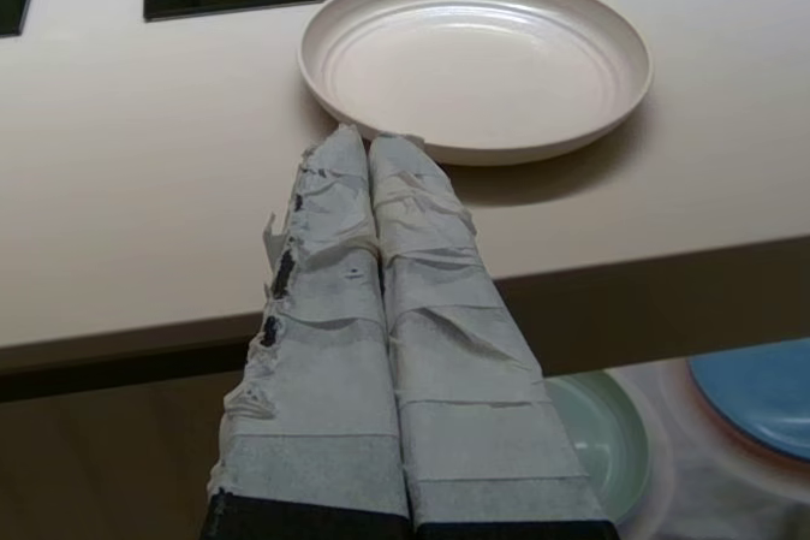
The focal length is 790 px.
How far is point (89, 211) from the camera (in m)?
0.388
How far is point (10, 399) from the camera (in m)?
0.341
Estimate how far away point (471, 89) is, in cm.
44.2
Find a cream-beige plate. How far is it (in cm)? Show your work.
Location: (476, 60)
Edges: (301, 66), (651, 66)
Size in the image = 651 − 301 = 350 px
True size ≈ 19.2 cm
Depth = focal length × true size ÷ size in the image = 790 × 19.2 ÷ 350 = 43.3 cm
